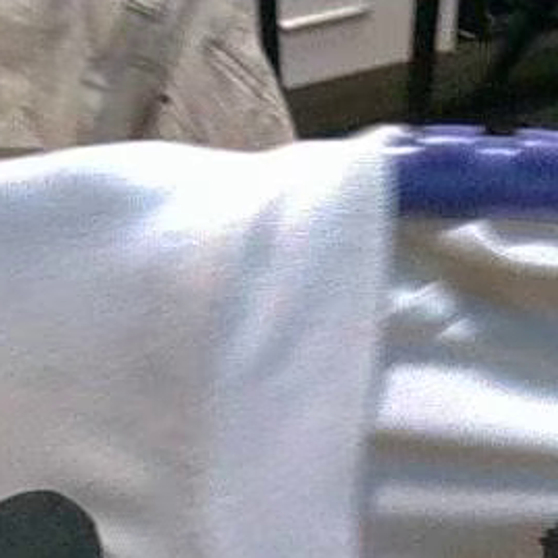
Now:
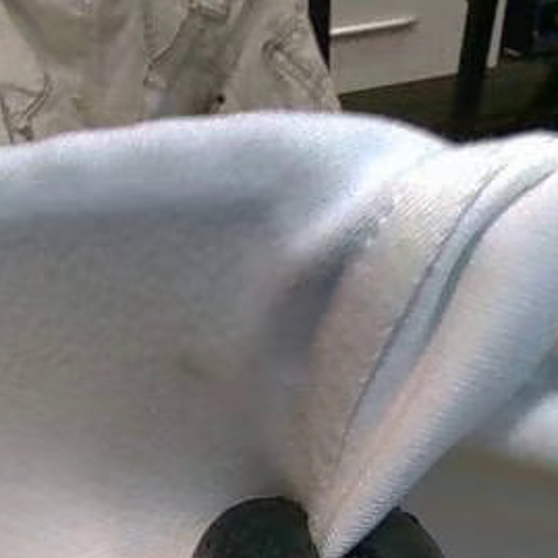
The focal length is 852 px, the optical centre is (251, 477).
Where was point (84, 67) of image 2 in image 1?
[30, 73]
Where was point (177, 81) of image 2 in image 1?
[119, 82]
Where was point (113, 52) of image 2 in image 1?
[58, 57]
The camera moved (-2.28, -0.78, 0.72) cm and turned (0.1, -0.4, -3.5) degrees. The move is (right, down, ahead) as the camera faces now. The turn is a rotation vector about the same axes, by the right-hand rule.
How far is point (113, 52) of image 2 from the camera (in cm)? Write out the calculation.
In image 1: (58, 57)
Lens distortion: small
Without the rotation = (58, 57) rotated by (-0.1, 0.4, 3.5) degrees = (90, 49)
Disparity in x = 90 − 113 = -23 px
Pixels from centre = 90 − 251 = -161 px
Depth = (focal length × move right − pixels from centre × move ahead) ÷ disparity = (852 × (-2.28) − (-161) × 0.72) ÷ (-23) = (-1942.56 − (-115.92)) ÷ (-23) = -1826.64 ÷ (-23) = 79.4 cm
